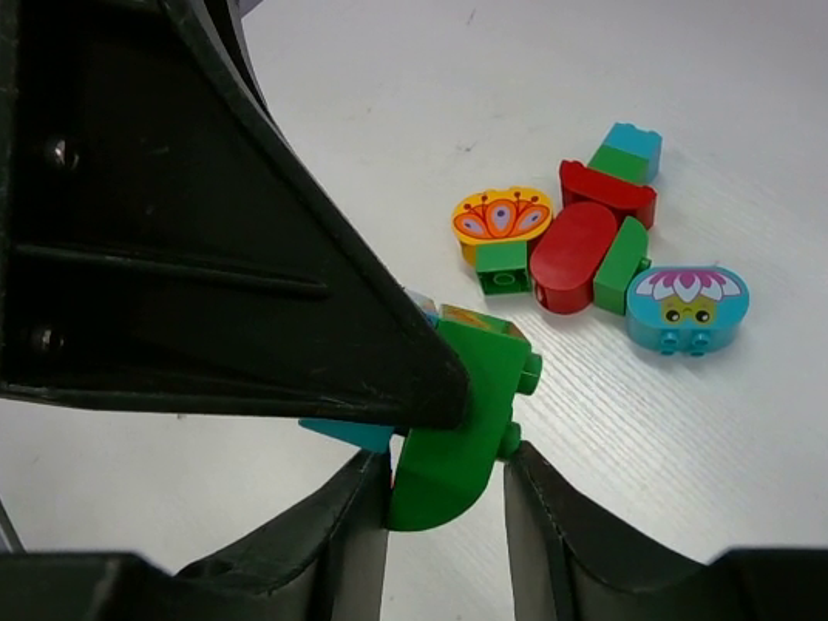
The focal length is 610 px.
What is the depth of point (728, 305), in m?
0.319
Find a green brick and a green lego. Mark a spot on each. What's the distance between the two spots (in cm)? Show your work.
Green brick: at (617, 162), depth: about 36.8 cm
Green lego: at (627, 258), depth: about 34.3 cm
Difference across the image: about 6.3 cm
Depth difference = 36.8 - 34.3 = 2.5 cm
Total distance = sqrt(difference across the image^2 + depth difference^2) = sqrt(6.3^2 + 2.5^2) = 6.8 cm
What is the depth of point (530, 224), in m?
0.366
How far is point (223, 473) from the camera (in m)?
0.389
